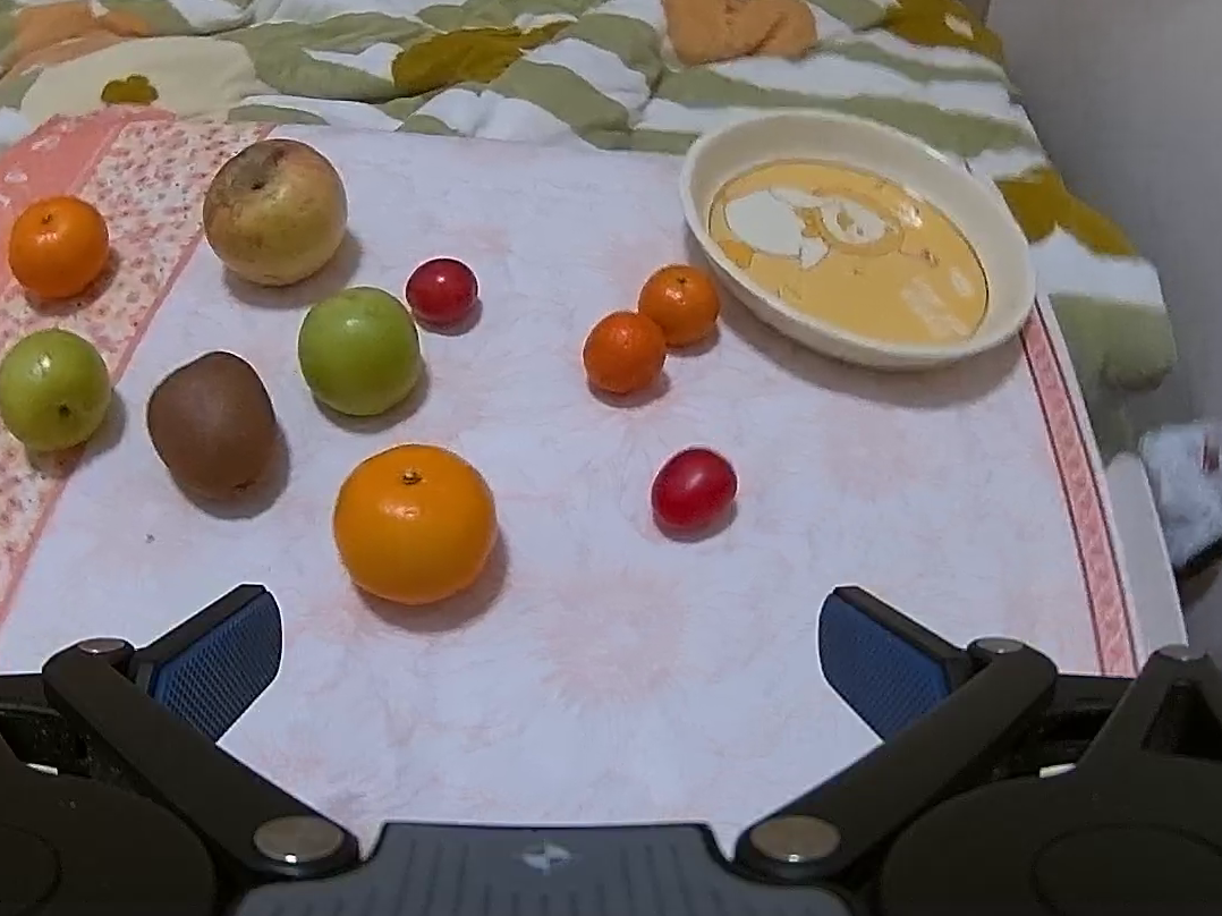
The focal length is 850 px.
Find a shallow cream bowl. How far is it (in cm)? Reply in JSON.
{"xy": [1001, 240], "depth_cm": 42.6}
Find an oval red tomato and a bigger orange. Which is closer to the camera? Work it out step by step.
Oval red tomato: pixel (690, 490), depth ≈ 32.1 cm
Bigger orange: pixel (415, 523), depth ≈ 28.0 cm
Depths: 28.0 < 32.1
Answer: bigger orange
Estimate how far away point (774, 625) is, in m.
0.308
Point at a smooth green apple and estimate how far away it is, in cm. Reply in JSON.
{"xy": [52, 388], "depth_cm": 31.5}
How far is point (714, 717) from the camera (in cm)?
28.4
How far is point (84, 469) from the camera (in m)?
0.336
